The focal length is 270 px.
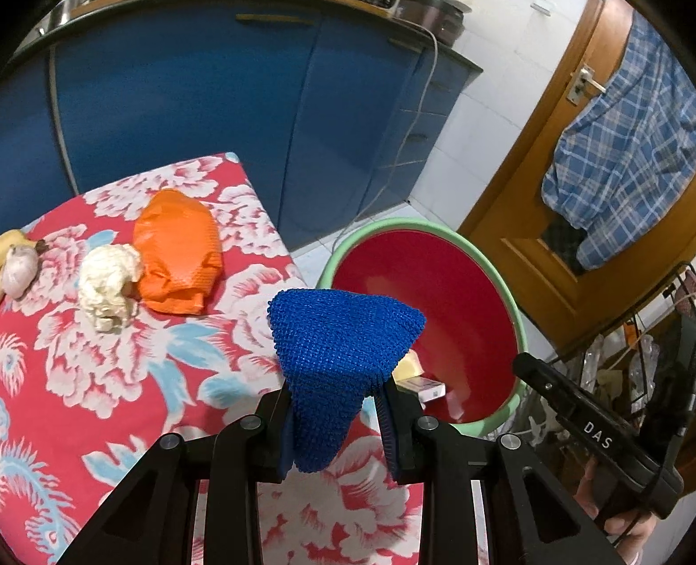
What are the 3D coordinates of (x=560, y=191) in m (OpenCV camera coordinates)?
(0.766, -0.344, 0.736)

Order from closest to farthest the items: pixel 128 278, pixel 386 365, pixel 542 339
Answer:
pixel 386 365 → pixel 128 278 → pixel 542 339

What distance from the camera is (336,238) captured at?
1043 mm

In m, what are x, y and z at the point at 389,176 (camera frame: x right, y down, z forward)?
(0.163, -0.416, 1.015)

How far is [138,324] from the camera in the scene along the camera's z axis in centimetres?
15.3

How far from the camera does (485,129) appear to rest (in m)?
0.894

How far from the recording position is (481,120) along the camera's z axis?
88.3cm

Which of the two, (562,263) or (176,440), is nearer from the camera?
(176,440)

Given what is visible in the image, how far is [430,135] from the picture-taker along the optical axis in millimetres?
986

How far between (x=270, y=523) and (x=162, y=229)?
21.0 cm

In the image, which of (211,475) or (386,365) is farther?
(386,365)

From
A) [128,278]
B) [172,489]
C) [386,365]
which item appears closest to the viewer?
[172,489]

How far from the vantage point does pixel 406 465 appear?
0.200 ft

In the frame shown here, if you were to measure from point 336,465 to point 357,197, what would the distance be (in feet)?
3.045

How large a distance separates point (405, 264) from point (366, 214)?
812 millimetres

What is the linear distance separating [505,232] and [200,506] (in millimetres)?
1204

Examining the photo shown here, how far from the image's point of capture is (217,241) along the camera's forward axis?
0.187m

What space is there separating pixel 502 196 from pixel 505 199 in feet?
0.061

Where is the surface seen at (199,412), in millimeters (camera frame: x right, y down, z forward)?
(-90, 77, 136)

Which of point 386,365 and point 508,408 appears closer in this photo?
point 386,365

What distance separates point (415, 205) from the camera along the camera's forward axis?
52.08 inches

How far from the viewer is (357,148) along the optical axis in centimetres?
75.0

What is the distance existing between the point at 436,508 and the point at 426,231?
31.7 centimetres
